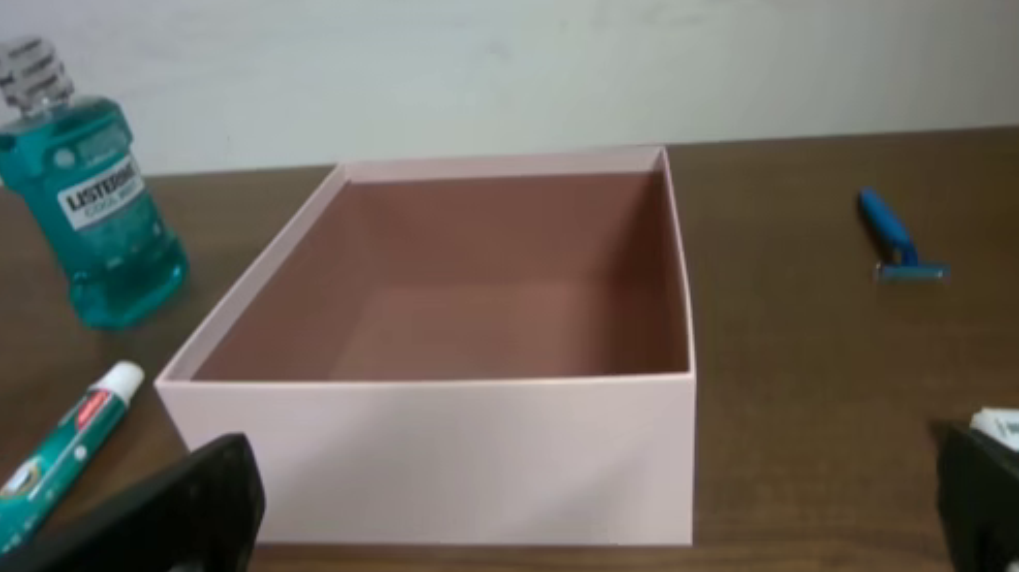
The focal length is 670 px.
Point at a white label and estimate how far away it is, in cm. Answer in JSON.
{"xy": [102, 195], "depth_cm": 40.1}
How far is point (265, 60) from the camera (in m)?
0.60
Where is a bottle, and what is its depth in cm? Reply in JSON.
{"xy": [60, 155], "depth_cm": 38.2}
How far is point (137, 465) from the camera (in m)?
0.33
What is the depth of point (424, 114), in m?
0.62
